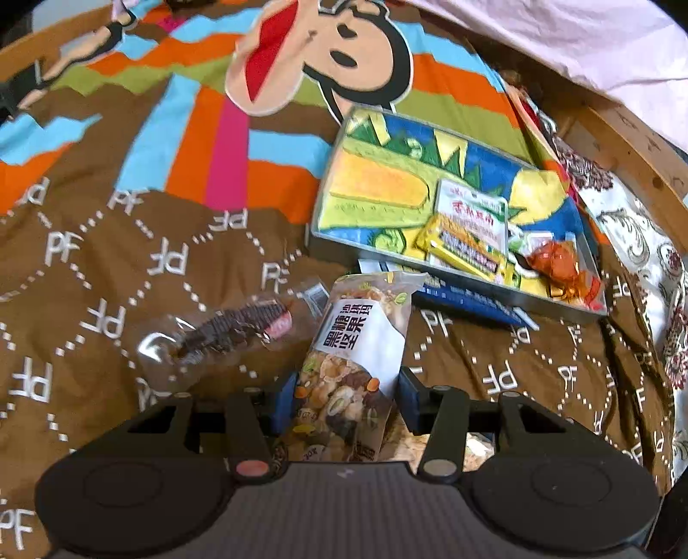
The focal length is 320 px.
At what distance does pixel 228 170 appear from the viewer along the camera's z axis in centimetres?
28.3

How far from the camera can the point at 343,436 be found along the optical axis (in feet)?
0.371

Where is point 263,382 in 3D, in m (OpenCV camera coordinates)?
(-0.051, 0.052, 0.186)

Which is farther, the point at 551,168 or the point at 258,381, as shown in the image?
the point at 551,168

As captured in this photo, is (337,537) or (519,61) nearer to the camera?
(337,537)

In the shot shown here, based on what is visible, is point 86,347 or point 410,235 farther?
point 410,235

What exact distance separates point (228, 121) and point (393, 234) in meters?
0.234

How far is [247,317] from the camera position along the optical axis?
0.693ft

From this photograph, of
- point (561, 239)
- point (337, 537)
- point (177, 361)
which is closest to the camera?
point (337, 537)

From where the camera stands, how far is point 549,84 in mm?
577

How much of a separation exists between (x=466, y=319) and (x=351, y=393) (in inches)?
7.31

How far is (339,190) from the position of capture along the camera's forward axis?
1.081 ft

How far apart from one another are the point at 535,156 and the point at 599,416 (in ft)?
1.394

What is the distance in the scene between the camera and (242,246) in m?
0.242

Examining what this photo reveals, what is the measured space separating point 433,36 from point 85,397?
2.271 ft

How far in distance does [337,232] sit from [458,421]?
0.246 m

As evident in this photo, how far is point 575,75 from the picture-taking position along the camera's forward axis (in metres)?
0.424

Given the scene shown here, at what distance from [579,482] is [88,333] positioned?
0.796 feet

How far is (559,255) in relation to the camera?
310mm

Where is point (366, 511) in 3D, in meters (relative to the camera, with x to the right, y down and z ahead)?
(0.004, 0.038, 0.048)

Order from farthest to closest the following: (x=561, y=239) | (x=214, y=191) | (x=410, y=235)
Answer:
(x=561, y=239) → (x=410, y=235) → (x=214, y=191)

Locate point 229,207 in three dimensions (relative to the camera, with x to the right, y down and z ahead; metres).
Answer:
(-0.104, -0.081, 0.263)

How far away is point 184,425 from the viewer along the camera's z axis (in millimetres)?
71
